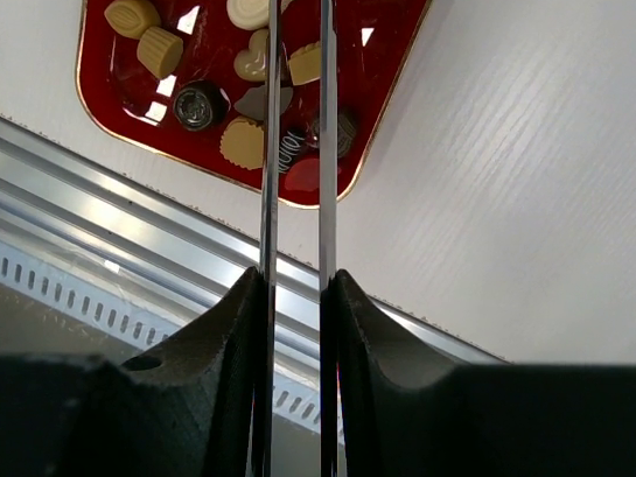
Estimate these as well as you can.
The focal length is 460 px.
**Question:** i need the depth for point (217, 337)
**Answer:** 8.8 centimetres.

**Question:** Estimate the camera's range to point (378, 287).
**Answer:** 29.8 centimetres.

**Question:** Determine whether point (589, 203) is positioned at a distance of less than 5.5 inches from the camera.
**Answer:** No.

